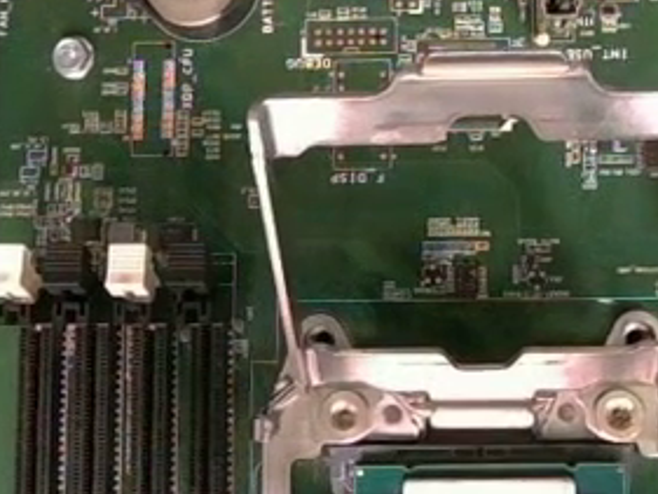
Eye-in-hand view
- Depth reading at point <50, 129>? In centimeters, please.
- The depth of point <50, 129> is 17.5 centimetres.
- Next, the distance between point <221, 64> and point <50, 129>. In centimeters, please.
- From point <221, 64> to point <50, 129> it is 3.4 centimetres.
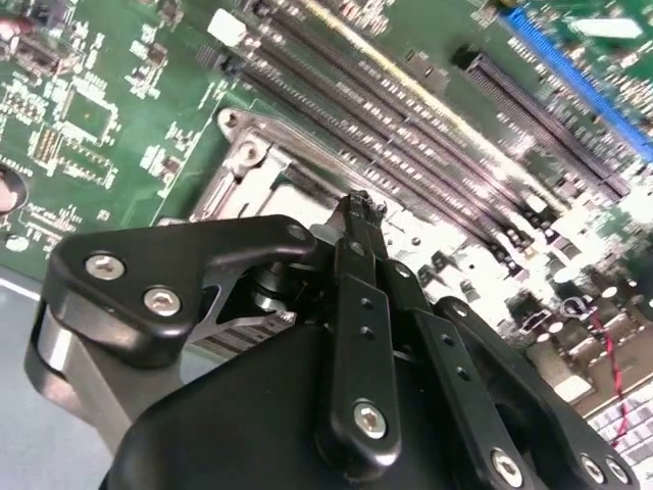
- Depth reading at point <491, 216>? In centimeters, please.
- The depth of point <491, 216> is 17.4 centimetres.
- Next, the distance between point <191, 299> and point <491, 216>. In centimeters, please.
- From point <191, 299> to point <491, 216> it is 13.9 centimetres.
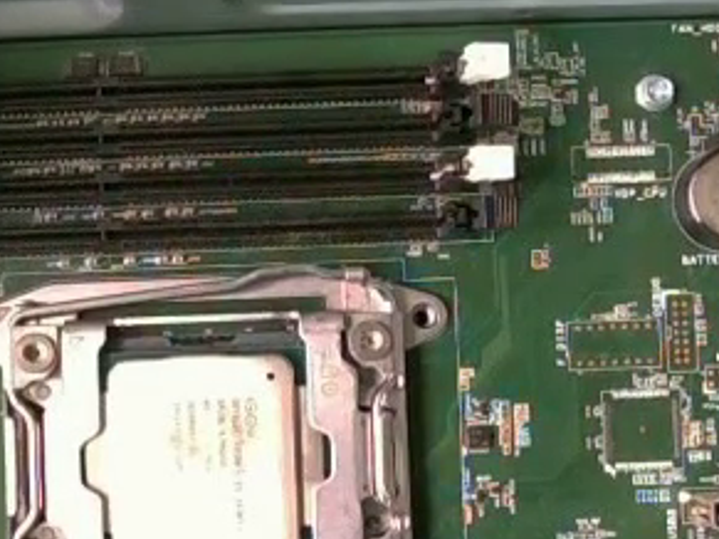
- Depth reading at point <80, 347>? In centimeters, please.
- The depth of point <80, 347> is 19.7 centimetres.
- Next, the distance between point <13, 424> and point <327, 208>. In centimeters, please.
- From point <13, 424> to point <327, 208> it is 8.0 centimetres.
